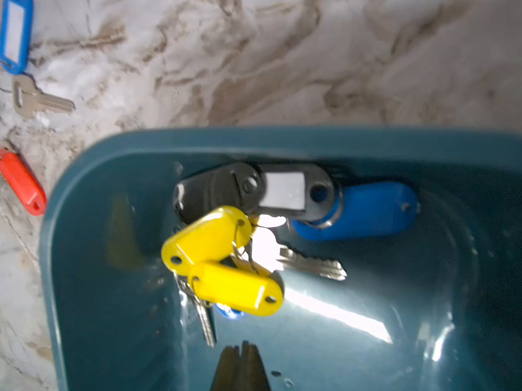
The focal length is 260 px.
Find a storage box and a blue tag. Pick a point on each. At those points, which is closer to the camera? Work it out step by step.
Storage box: pixel (117, 342), depth ≈ 12.2 cm
Blue tag: pixel (364, 211), depth ≈ 10.2 cm
Depths: 10.2 < 12.2
Closer: blue tag
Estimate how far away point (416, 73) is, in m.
0.097
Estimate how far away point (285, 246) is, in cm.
12.5
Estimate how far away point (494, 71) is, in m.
0.090
